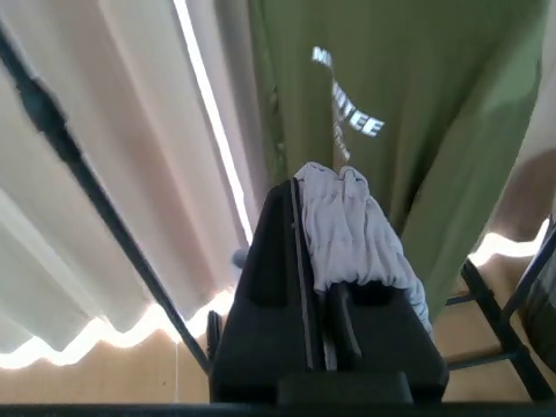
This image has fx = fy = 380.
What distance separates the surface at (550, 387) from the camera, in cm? Approximately 84 cm
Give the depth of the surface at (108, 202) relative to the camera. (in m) Approximately 0.48 m
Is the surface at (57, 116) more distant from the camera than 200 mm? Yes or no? Yes
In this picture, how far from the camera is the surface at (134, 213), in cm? Approximately 74 cm
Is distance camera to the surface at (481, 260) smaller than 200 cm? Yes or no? Yes
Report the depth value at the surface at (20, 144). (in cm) Approximately 61 cm
